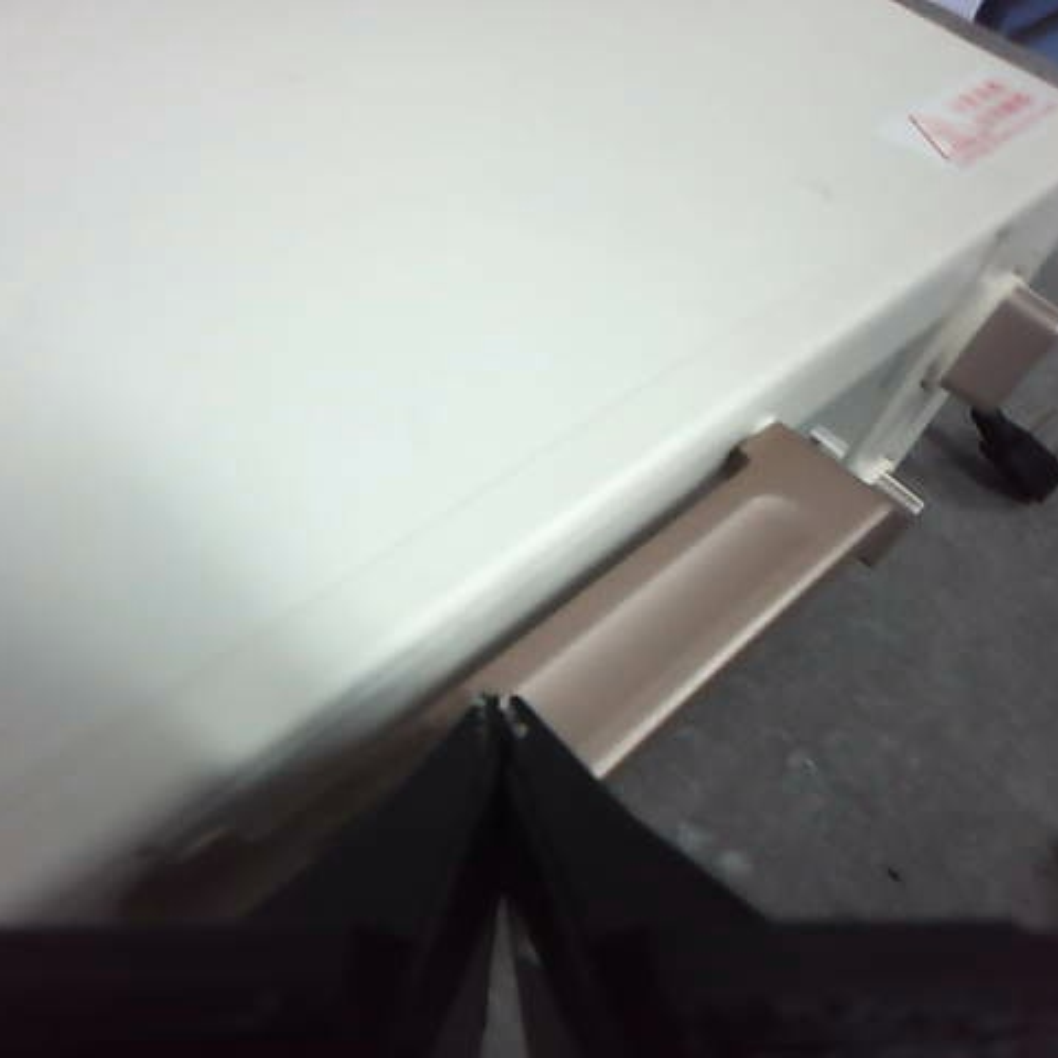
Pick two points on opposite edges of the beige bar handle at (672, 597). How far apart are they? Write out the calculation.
Physical size ≈ 2.3 cm
Endpoints: (635, 554), (728, 663)
Apparent size = √((728 − 635)² + (663 − 554)²) = 143 px
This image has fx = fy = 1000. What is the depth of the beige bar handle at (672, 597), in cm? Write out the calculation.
Depth = focal length × physical size / apparent size = 1000 × 2.3 / 143 = 16.1 cm
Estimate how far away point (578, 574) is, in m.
0.16
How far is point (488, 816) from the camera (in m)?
0.11
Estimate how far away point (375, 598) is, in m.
0.14
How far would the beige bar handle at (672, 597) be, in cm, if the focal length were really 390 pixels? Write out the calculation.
Depth = focal length × physical size / apparent size = 390 × 2.3 / 143 = 6.3 cm
